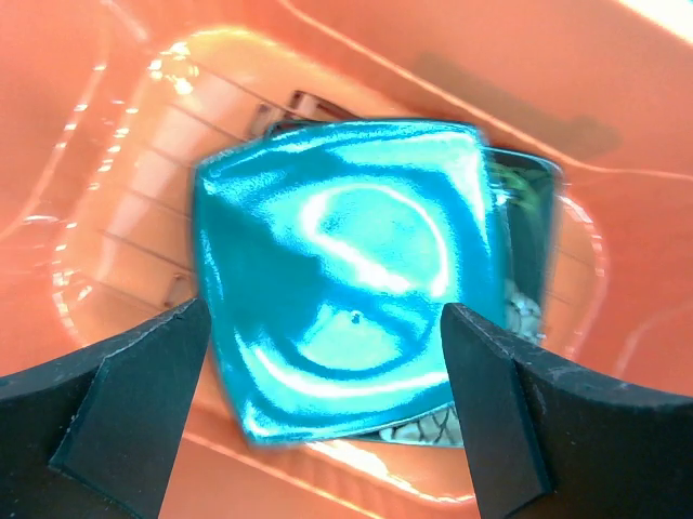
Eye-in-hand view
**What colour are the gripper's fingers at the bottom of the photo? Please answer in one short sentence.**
The gripper's fingers are black or very dark grey.

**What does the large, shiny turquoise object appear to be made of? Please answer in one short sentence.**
It appears to be made of a hard, glossy material such as glazed ceramic.

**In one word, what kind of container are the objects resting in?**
Bin

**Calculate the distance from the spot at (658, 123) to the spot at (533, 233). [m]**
roughly 0.094 metres

